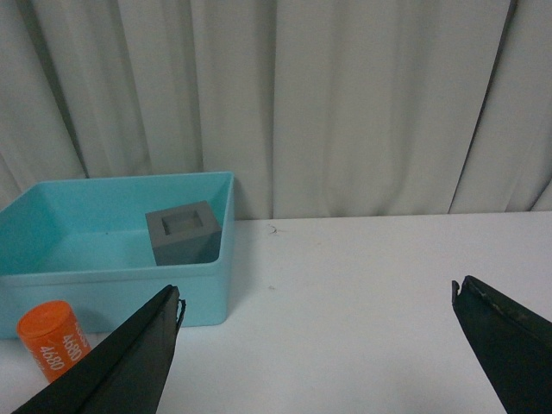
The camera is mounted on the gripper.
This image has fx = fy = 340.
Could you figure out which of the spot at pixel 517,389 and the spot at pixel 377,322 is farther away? The spot at pixel 377,322 is more distant.
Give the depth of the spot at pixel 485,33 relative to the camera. Maybe 449 millimetres.
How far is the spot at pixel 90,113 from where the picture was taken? Around 519 millimetres.
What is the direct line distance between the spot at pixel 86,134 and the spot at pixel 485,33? Just about 595 millimetres.
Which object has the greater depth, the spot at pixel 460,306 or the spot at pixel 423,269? The farther one is the spot at pixel 423,269.
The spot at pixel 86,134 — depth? It's roughly 541 millimetres from the lens.
